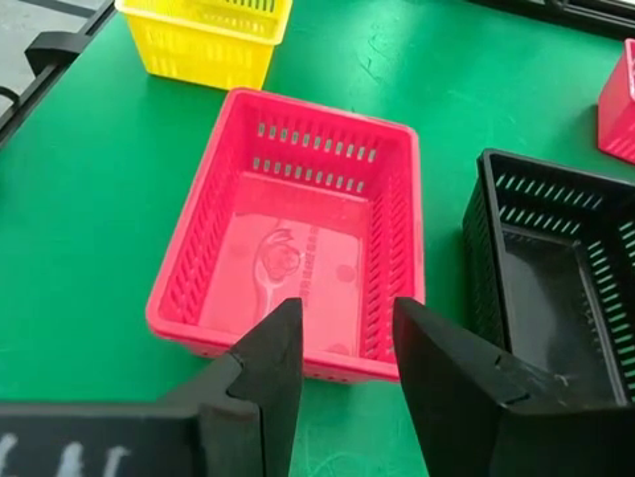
What is the depth value of the point at 458,56 in centimeters? Reply in plain English.
=> Roughly 43.5 cm from the viewpoint.
Is the point at 471,301 more distant from the camera than 10 cm?
=> yes
What's the 3D distance the point at 98,394 to the point at 241,167 in centimeters? Reply in plain English.
=> Close to 15.5 cm.
